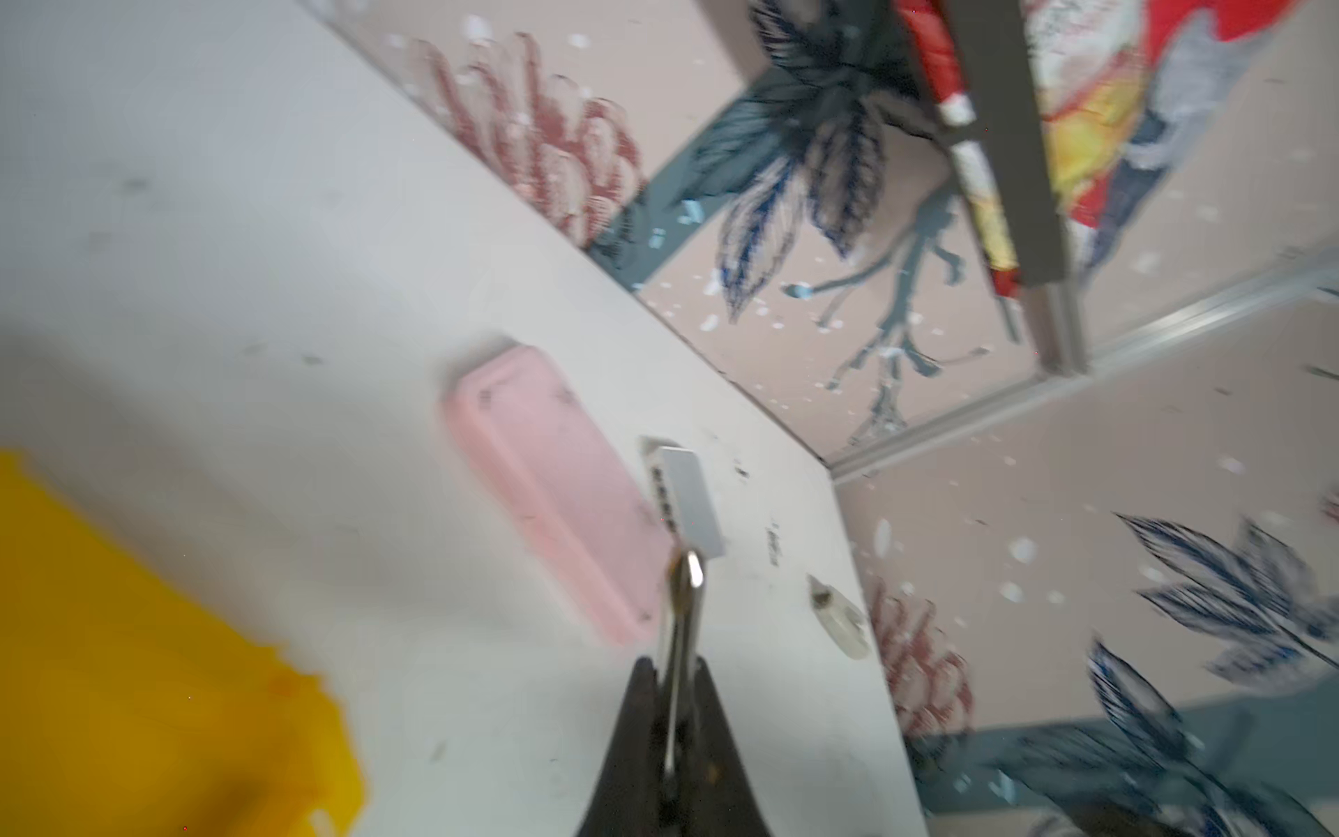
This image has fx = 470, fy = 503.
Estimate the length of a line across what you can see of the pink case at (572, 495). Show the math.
True size ~ 8.8 cm
Edge pixels: (522, 531), (621, 461)
Size in pixels = sqrt((621 - 522)**2 + (531 - 461)**2) = 121 px
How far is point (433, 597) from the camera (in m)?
0.245
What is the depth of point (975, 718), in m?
0.661
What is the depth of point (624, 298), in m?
0.542
